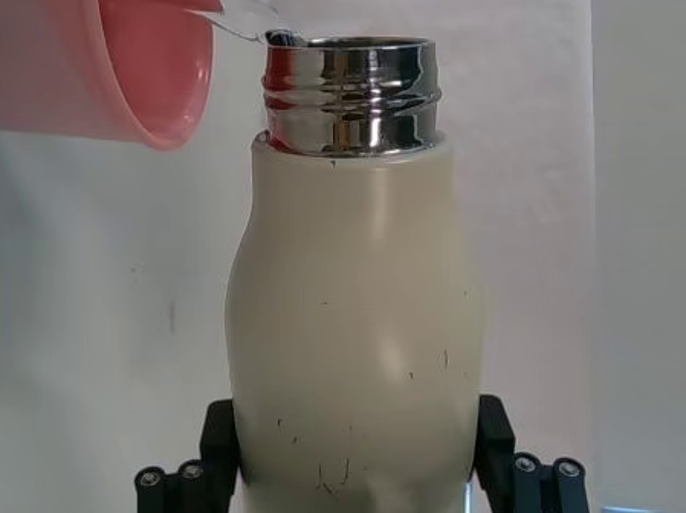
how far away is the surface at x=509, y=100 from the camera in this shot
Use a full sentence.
The surface at x=509, y=100 appears at a camera distance of 0.57 m.
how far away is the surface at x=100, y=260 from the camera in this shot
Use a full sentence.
The surface at x=100, y=260 appears at a camera distance of 0.28 m.
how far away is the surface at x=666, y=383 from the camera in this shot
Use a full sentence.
The surface at x=666, y=383 appears at a camera distance of 0.75 m.
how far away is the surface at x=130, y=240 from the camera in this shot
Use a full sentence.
The surface at x=130, y=240 appears at a camera distance of 0.31 m.
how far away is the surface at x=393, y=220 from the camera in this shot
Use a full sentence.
The surface at x=393, y=220 appears at a camera distance of 0.13 m.
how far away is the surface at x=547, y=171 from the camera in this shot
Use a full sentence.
The surface at x=547, y=171 appears at a camera distance of 0.56 m.
